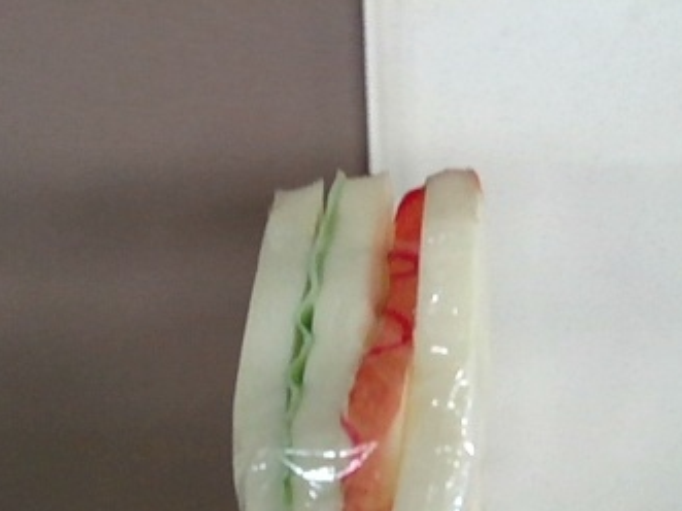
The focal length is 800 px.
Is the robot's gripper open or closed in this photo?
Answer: Can't tell, no gripper visible
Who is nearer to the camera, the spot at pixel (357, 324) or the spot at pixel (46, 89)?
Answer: the spot at pixel (357, 324)
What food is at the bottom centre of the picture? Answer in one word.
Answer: Sandwich
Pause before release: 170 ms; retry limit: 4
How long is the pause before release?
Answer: 170 ms
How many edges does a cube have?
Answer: A cube has 12 edges.
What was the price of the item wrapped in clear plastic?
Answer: Can't tell from the photo
